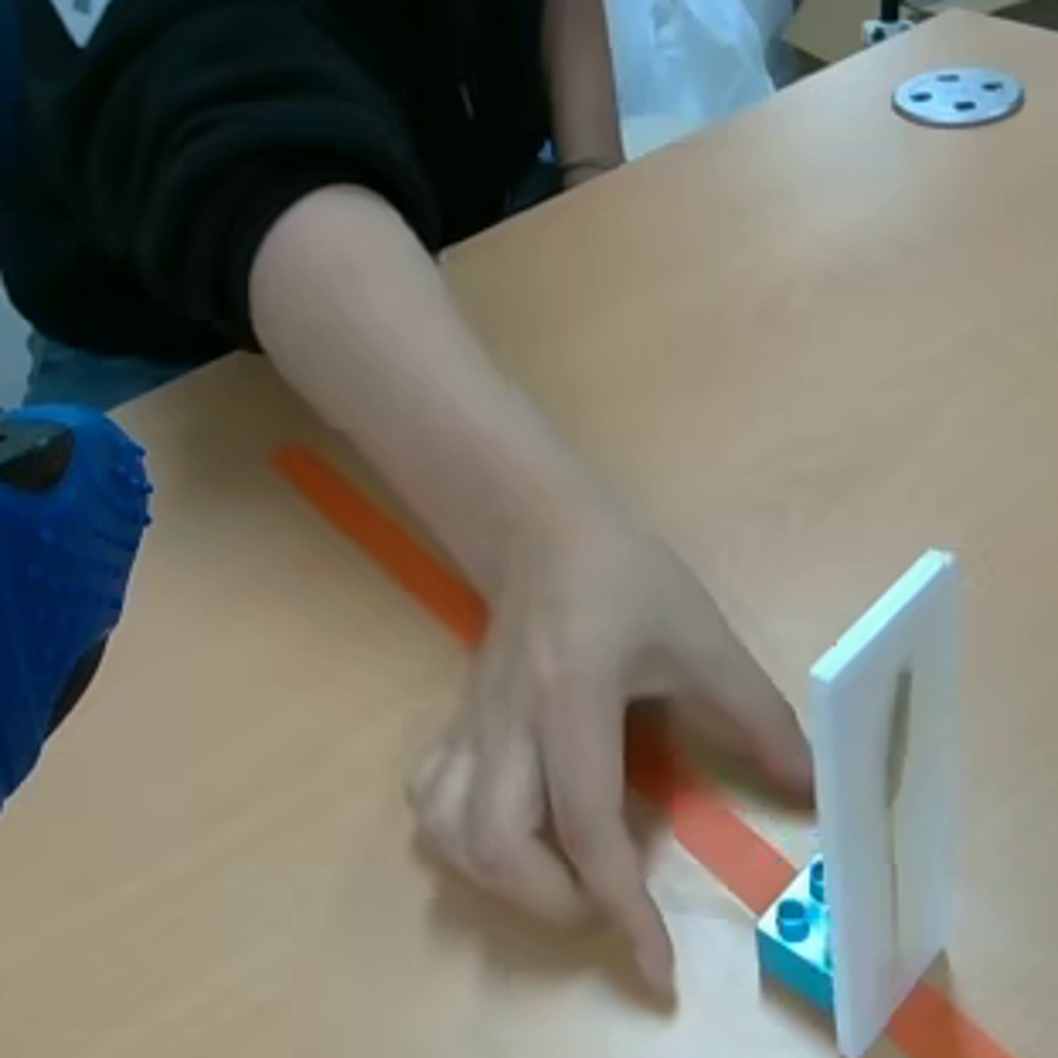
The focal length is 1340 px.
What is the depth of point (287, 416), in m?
0.64
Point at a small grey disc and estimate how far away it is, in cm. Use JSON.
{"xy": [954, 100], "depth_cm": 81.5}
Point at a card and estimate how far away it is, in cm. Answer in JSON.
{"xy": [886, 801], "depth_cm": 30.9}
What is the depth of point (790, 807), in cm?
42.0
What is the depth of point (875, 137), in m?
0.80
